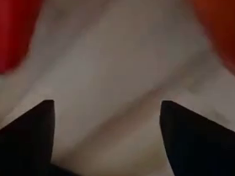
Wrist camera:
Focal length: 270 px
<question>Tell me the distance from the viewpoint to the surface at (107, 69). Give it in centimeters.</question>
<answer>14.5 centimetres</answer>
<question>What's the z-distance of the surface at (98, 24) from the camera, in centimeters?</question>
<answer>12.7 centimetres</answer>
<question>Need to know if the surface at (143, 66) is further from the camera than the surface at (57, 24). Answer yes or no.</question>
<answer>Yes</answer>
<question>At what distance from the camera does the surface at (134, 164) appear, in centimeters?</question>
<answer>20.4 centimetres</answer>
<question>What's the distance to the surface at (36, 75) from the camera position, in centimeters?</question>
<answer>14.2 centimetres</answer>
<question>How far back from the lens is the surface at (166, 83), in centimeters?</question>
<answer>15.6 centimetres</answer>
